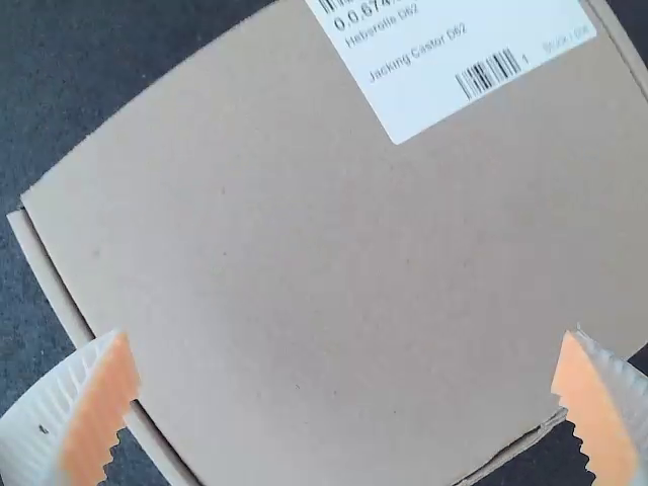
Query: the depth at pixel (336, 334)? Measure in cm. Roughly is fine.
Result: The estimated depth of pixel (336, 334) from the camera is 14 centimeters.
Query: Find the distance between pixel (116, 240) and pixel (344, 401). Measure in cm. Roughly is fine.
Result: The estimated distance from pixel (344, 401) to pixel (116, 240) is 7 centimeters.
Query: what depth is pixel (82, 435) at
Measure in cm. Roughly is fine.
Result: The camera depth at pixel (82, 435) is 9 centimeters.
